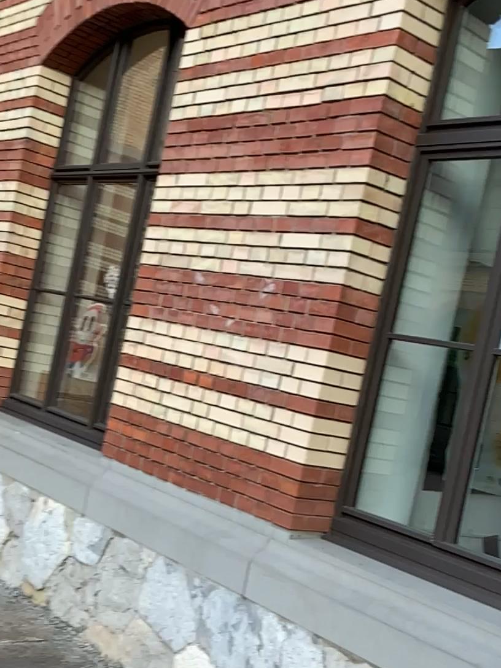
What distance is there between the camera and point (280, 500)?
4137 millimetres

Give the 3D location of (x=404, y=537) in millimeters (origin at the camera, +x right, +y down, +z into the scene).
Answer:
(626, 826, 3952)

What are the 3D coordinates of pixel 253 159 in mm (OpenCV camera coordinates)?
(10, -812, 4604)

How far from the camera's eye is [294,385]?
420cm

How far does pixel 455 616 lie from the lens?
3.34 metres

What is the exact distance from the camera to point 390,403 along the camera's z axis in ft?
14.8

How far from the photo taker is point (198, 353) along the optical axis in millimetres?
4682

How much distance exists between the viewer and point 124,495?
4.84m

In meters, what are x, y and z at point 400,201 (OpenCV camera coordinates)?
(0.63, -0.56, 4.16)

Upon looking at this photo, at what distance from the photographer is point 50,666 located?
438 centimetres

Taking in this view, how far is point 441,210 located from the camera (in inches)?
172

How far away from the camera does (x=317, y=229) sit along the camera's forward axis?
4208mm
